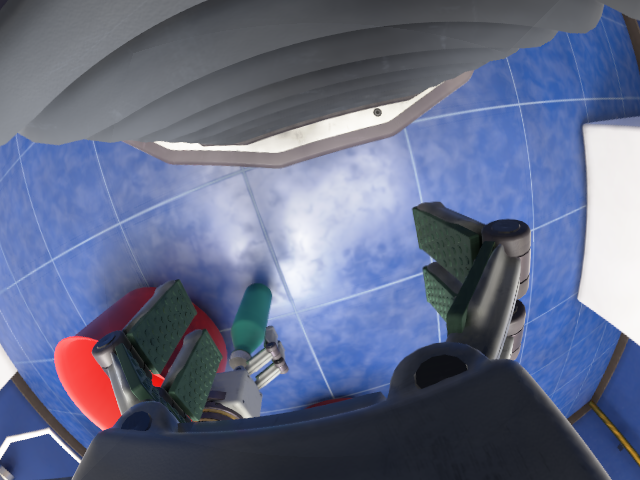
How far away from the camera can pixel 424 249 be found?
11.4cm

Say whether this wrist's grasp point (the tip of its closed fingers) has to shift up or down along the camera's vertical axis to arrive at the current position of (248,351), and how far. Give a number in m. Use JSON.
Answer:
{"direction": "down", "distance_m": 0.146}

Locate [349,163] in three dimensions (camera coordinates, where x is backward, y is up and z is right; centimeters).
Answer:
(-50.4, 14.4, 5.6)

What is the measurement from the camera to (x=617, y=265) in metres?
0.46

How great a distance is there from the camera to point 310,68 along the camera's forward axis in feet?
0.26

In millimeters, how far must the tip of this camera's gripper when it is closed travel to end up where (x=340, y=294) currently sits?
473

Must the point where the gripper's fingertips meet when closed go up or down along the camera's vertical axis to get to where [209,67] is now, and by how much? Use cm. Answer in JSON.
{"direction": "up", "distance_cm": 6.6}

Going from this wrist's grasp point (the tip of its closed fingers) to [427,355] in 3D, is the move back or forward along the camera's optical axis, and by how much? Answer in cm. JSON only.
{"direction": "back", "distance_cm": 8.7}

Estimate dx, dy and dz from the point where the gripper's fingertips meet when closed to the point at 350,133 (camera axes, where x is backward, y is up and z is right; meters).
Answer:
(-0.120, 0.125, 0.035)

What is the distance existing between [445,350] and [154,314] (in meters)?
0.10

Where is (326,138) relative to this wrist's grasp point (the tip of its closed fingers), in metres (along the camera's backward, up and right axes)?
(-0.120, 0.120, 0.013)

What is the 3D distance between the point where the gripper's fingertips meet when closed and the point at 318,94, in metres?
0.10

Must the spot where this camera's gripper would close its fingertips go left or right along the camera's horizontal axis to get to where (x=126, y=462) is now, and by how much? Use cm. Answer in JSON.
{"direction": "left", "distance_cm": 2.5}

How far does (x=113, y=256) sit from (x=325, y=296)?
1.684ft

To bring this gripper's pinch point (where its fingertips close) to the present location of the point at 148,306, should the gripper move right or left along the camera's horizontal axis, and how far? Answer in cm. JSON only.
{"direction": "left", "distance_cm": 6.3}

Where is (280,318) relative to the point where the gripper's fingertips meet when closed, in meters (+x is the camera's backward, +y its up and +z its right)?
(-0.471, -0.151, -0.082)

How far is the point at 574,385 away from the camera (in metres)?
0.88

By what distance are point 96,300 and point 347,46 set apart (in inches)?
32.07

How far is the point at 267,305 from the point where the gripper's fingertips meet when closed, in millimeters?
410

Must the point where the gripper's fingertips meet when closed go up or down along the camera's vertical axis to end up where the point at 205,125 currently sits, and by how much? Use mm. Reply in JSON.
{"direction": "up", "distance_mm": 77}
